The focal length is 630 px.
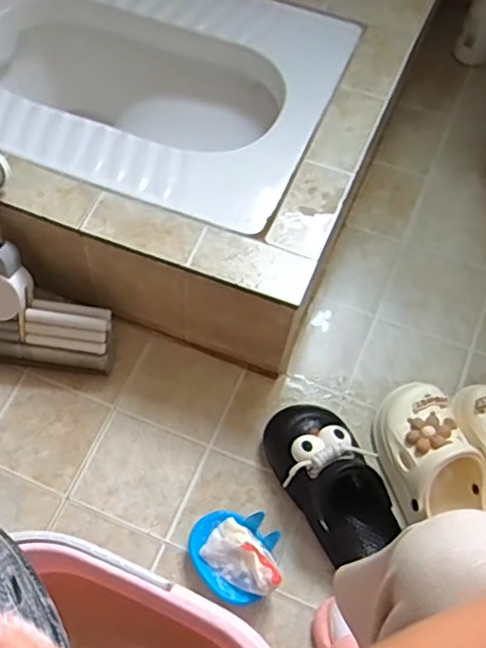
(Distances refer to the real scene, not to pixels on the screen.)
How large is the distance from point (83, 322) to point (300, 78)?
484mm

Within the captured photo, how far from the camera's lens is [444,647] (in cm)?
29.8

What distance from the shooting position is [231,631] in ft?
1.84

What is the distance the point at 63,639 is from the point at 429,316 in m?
0.78

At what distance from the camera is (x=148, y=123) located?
1.10 metres

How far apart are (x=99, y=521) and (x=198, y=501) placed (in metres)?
0.14

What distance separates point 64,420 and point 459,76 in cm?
97.4

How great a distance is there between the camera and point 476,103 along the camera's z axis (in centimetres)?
125.4

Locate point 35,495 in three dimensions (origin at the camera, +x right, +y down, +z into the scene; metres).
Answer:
(-0.286, 0.237, 0.819)

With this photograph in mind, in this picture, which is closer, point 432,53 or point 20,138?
point 20,138

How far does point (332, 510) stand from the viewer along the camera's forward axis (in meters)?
0.78

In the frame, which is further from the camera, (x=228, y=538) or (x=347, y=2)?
(x=347, y=2)

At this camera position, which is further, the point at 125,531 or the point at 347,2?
the point at 347,2

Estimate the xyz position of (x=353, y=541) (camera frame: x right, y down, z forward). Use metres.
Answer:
(0.140, 0.278, 0.781)

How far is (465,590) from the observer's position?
35.5 cm

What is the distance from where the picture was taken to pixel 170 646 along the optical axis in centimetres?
62.5

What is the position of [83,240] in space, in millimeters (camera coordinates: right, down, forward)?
(-214, -107, 848)

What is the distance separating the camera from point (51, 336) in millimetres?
880

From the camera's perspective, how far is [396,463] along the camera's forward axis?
0.84m

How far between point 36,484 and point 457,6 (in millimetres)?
1148

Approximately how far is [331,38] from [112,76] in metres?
0.35

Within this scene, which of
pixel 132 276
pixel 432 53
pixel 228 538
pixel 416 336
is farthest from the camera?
pixel 432 53

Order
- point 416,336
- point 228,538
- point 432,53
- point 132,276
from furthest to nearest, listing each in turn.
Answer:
1. point 432,53
2. point 416,336
3. point 132,276
4. point 228,538
